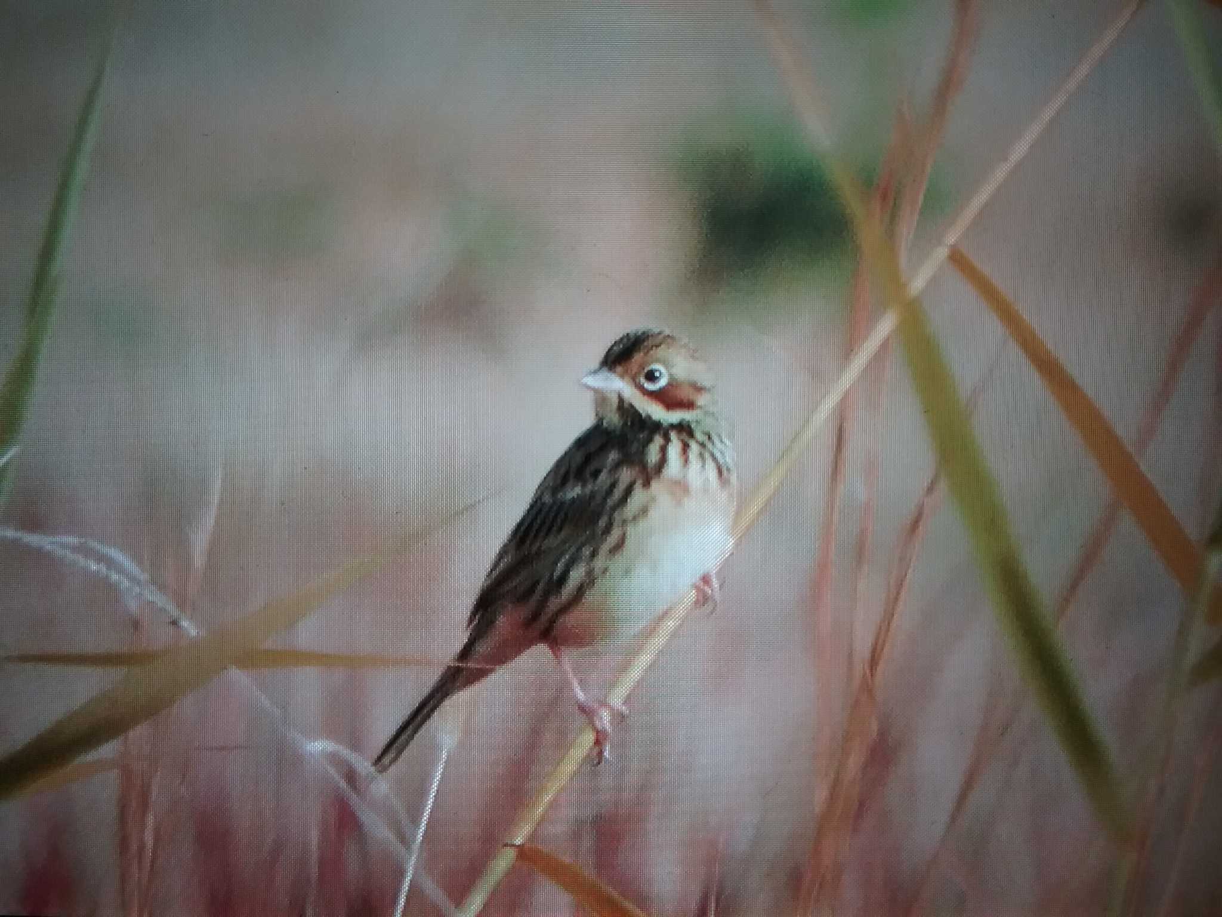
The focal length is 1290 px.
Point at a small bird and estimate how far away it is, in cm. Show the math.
Location: (605, 527)
Endpoints: (385, 769), (707, 369)
Span in pixels = √((707 − 385)² + (769 − 369)²) = 514 px
True span ≈ 13.2 cm
Distance from the camera = focal length × true span ÷ span in pixels = 1290 × 13.2 ÷ 514 = 33.1 cm
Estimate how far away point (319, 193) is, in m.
0.335
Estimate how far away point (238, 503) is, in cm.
32.9
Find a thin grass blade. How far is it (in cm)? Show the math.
Location: (973, 480)
Endpoints: (771, 22), (1119, 835)
Span in pixels = √((1119 − 771)² + (835 − 22)²) = 884 px
True span ≈ 23.2 cm
Distance from the camera = focal length × true span ÷ span in pixels = 1290 × 23.2 ÷ 884 = 33.9 cm
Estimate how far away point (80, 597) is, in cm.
32.8
